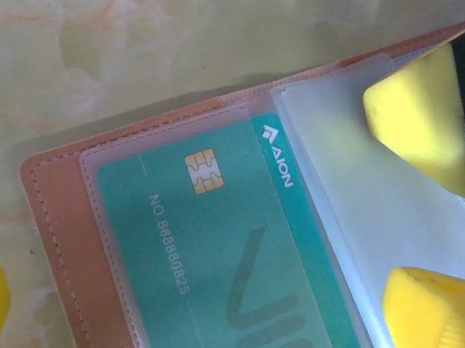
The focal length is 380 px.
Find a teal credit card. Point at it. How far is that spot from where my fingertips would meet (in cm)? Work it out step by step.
Where the fingertips would meet: at (194, 262), depth ~ 9.5 cm
Teal credit card: at (232, 278), depth ~ 11.1 cm
Forward = object depth - fingertip depth = 11.1 - 9.5 = 1.6 cm
Right of the fingertips ~ 1.1 cm
Down from the fingertips ~ 1.0 cm
Total distance = sqrt(forward**2 + right**2 + down**2) = sqrt(1.6**2 + 1.1**2 + 1.0**2) = 2.2 cm
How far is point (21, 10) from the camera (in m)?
0.12
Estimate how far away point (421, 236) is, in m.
0.12
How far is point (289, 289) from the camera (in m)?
0.11
